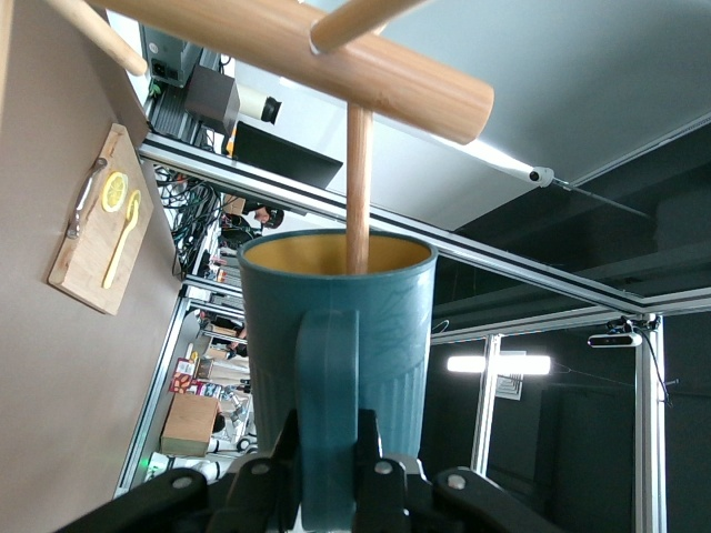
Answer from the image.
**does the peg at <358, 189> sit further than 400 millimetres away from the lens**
no

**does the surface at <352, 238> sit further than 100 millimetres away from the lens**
yes

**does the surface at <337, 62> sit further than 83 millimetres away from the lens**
yes

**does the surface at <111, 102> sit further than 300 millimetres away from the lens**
yes

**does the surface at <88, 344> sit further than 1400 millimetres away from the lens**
no

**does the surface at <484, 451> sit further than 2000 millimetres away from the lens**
no

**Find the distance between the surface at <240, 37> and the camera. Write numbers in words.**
one hundred thirty-four millimetres

